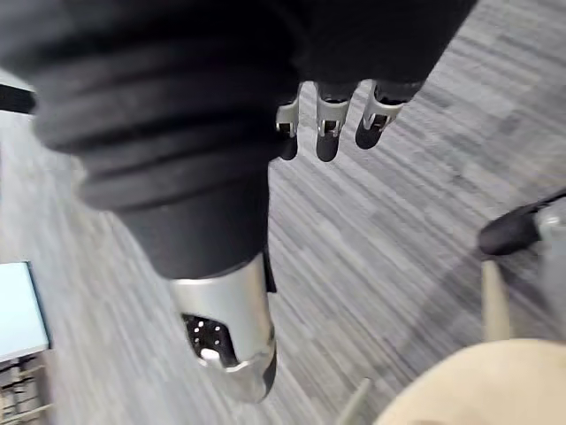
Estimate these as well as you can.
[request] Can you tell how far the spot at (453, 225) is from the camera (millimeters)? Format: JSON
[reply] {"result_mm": 562}
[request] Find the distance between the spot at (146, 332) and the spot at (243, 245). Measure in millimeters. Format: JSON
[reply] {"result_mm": 1603}
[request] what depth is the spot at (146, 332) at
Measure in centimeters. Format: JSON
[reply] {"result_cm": 139.7}
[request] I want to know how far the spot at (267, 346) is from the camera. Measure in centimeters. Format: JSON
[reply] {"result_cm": 8.2}
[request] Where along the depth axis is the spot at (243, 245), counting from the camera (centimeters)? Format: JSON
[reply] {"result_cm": 6.0}
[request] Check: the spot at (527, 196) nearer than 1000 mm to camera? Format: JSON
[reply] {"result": true}
